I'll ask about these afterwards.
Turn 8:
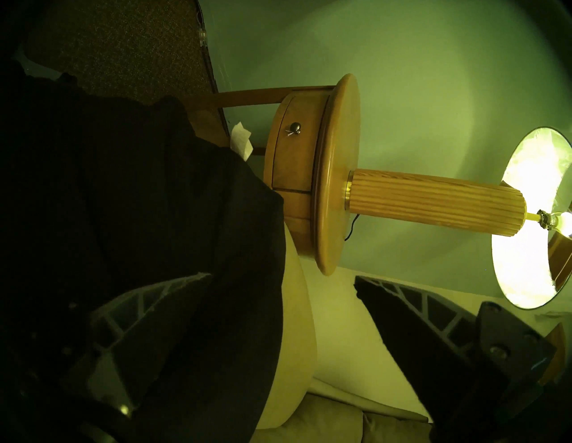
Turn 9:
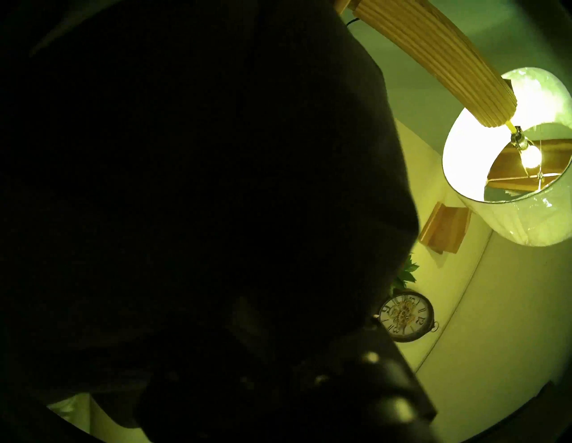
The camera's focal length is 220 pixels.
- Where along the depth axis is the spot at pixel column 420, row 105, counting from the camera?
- Somewhere near 103.0cm.
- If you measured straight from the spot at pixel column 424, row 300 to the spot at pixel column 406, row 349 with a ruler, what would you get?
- I'd say 43.6cm.
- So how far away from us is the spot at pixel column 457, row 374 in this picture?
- Looks like 126.2cm.
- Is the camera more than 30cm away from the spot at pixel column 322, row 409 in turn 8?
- Yes.
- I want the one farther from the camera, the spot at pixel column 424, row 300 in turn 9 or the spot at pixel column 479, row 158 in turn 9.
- Farther: the spot at pixel column 424, row 300 in turn 9
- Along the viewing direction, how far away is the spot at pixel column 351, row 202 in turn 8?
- That's 54.3cm.
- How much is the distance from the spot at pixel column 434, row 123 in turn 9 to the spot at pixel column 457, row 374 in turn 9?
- I'd say 173.9cm.
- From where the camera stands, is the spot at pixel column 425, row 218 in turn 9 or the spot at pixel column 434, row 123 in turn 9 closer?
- The spot at pixel column 434, row 123 in turn 9, it seems.
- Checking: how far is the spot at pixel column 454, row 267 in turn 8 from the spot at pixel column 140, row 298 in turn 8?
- About 137.5cm, straight-line.
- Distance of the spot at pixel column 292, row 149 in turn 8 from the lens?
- Looks like 38.1cm.
